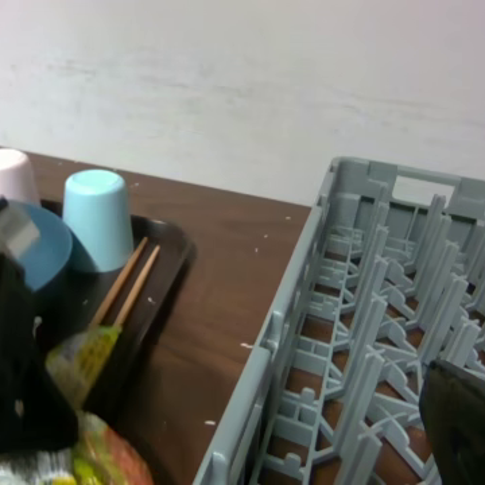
Which side edge of the frame is the black tray located at [78, 290] closest to: right or left? -> left
The arm sets a ruler down so it separates the light blue cup located at [97, 217] from the white cup located at [2, 167]. Which side of the ruler is the light blue cup located at [97, 217] on in the image, right or left? -> right
If the photo were rotated a quarter turn counterclockwise, would the white cup located at [2, 167] end up nearer the bottom or top? -> bottom
